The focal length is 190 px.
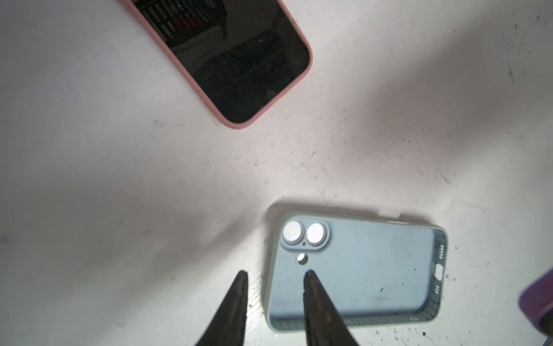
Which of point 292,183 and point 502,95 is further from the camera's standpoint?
point 502,95

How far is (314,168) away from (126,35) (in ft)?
0.437

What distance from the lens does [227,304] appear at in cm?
7.2

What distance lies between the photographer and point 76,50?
0.102m

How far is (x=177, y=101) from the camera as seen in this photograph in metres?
0.115

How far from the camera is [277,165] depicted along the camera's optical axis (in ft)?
0.431

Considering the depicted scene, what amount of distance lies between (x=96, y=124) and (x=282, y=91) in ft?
0.346

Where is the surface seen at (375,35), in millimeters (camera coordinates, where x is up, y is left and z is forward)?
(95, -76, 149)

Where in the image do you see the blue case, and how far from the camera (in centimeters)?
(359,270), 14.9 centimeters

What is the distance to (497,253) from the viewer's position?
189 mm

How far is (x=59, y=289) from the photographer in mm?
103

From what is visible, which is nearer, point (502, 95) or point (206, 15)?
point (206, 15)

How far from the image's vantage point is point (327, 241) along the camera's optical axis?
14.2 centimetres

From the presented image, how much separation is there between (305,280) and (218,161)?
79 mm

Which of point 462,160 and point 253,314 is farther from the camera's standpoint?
point 462,160

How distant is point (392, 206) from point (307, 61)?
0.399 feet

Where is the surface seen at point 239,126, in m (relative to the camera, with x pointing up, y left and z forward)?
(0.023, 0.021, 0.116)

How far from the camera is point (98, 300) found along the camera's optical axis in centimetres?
10.7
